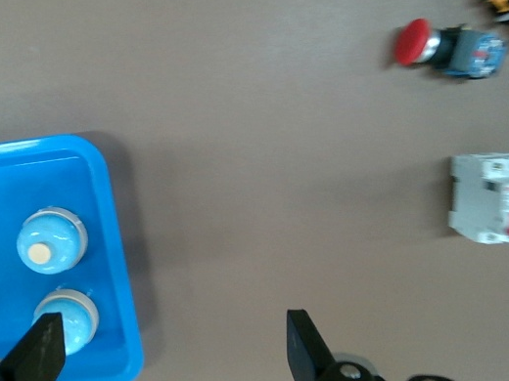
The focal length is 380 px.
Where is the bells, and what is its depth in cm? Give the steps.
Position in the image: (51, 241)
Edge pixels: (28, 265), (77, 215)
Size in the image = √((77 - 28)² + (265 - 215)²) = 70 px
Real size ≈ 6.2 cm
Distance from the camera = focal length × real size / size in the image = 380 × 6.2 / 70 = 33.7 cm
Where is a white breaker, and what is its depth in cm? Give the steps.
Position in the image: (483, 198)
Edge pixels: (479, 154), (479, 242)
Size in the image = 242 - 154 = 88 px
Real size ≈ 7.8 cm
Distance from the camera = focal length × real size / size in the image = 380 × 7.8 / 88 = 33.7 cm
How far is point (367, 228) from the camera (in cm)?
37.4
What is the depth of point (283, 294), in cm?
39.2
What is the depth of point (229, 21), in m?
0.337
